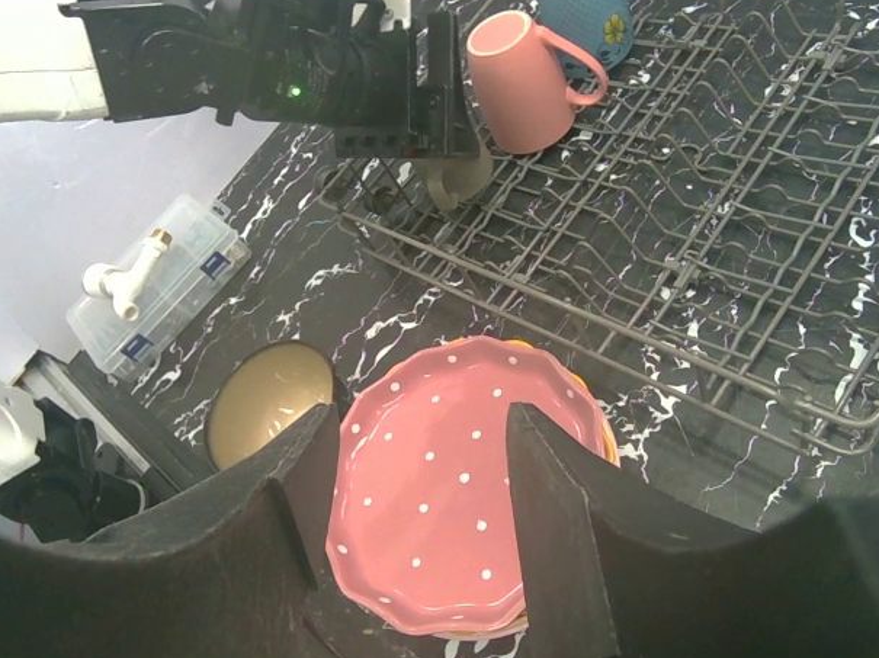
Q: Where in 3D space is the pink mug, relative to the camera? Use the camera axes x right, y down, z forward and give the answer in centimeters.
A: (8.2, -20.6, 54.2)
